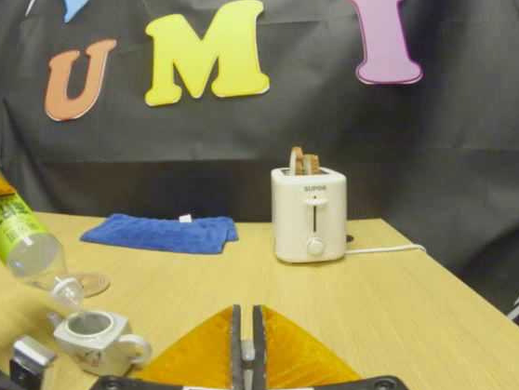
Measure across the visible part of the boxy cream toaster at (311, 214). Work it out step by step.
Actual size: about 12.6 cm
Edges: (271, 215), (345, 214)
Size in the image = sqrt((345 - 271)^2 + (215 - 214)^2) = 74 px
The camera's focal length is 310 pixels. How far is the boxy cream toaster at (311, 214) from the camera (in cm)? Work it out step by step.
Depth = focal length * actual size / size in the image = 310 * 12.6 / 74 = 52.8 cm
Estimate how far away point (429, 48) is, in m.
0.550
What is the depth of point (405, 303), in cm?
33.5
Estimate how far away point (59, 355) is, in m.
0.238
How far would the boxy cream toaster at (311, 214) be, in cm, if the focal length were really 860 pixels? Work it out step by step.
Depth = focal length * actual size / size in the image = 860 * 12.6 / 74 = 146.4 cm
